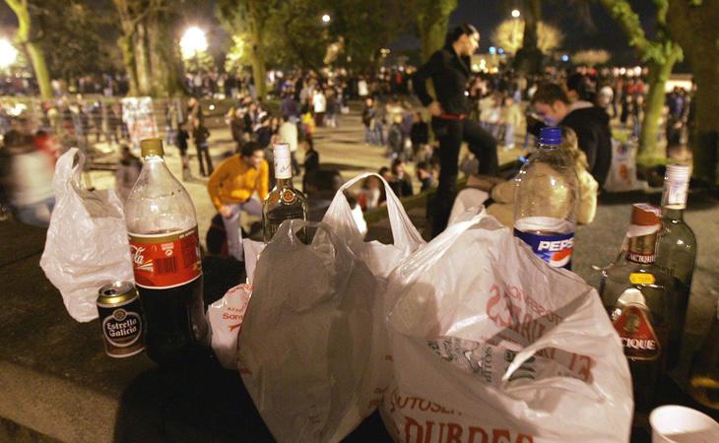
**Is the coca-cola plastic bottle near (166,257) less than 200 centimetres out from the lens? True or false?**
True

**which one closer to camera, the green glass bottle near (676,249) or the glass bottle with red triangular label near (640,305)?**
The glass bottle with red triangular label

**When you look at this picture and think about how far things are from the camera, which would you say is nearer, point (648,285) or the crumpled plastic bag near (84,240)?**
Point (648,285)

